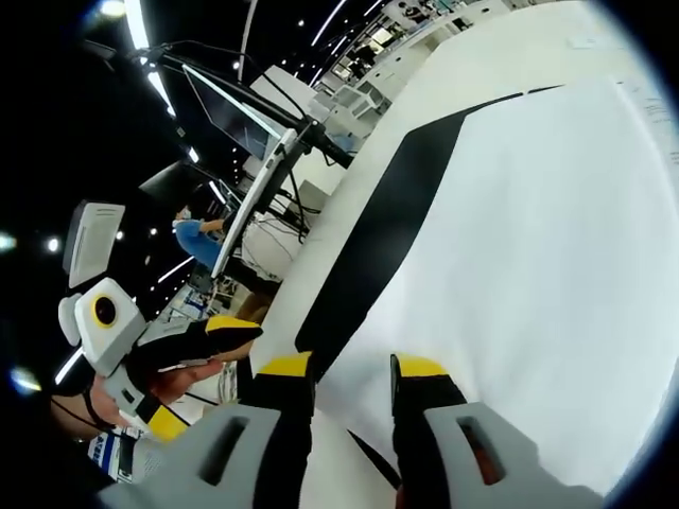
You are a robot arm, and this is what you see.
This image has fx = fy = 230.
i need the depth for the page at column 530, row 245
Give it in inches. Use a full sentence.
The camera sees the page at column 530, row 245 at a depth of 3.3 inches.
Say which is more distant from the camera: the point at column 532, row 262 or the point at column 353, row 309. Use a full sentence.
Between the point at column 532, row 262 and the point at column 353, row 309, the object deeper in the scene is the point at column 353, row 309.
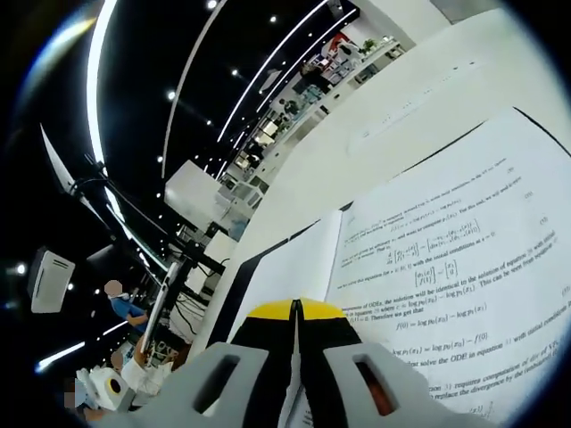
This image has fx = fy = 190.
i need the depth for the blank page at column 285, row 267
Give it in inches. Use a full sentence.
The camera sees the blank page at column 285, row 267 at a depth of 9.1 inches.
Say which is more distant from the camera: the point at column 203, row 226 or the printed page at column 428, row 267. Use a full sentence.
Between the point at column 203, row 226 and the printed page at column 428, row 267, the object deeper in the scene is the point at column 203, row 226.
